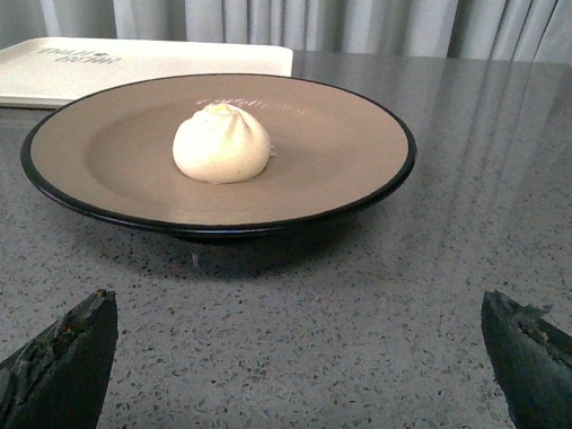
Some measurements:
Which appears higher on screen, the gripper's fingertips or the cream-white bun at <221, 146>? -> The cream-white bun at <221, 146>
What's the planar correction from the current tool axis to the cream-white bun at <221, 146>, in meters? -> Left by 0.026 m, down by 0.027 m
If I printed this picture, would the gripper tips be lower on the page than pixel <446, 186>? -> Yes
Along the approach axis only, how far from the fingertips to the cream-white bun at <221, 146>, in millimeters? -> 154 mm
